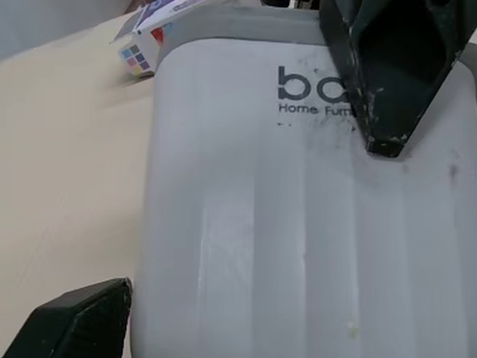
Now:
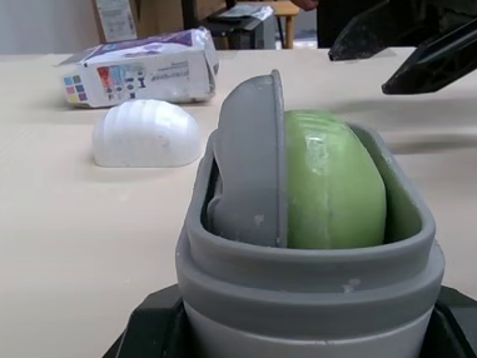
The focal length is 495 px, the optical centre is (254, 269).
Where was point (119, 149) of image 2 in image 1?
hidden
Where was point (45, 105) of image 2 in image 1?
[113, 84]
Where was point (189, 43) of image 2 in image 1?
out of view
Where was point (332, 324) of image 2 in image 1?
moved
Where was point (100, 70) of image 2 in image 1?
[154, 33]
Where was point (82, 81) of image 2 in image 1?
[140, 50]
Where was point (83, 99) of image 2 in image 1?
[145, 68]
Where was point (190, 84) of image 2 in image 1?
hidden
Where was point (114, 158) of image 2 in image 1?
hidden
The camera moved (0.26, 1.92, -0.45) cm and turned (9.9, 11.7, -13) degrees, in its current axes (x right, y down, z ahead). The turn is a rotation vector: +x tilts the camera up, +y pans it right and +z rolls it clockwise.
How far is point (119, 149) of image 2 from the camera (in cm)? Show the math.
Match in image 1: hidden, so can't triangulate
Estimated depth ≈ 28.8 cm
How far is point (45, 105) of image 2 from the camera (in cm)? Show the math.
Match in image 1: (113, 84)
Lens distortion: small
Corrected for the turn = (113, 84) rotated by (-9.9, -11.7, 13) degrees = (46, 128)
Parallax in y = 128 - 105 = 23 px
Pixels from centre = 128 - 269 = -141 px
Depth = (focal length * move down - pixels from centre * move ahead) / parallax = (495 * 1.92 - (-141) * (-0.45)) / 23 = (950.4 - 63.45) / 23 = 886.95 / 23 = 38.6 cm
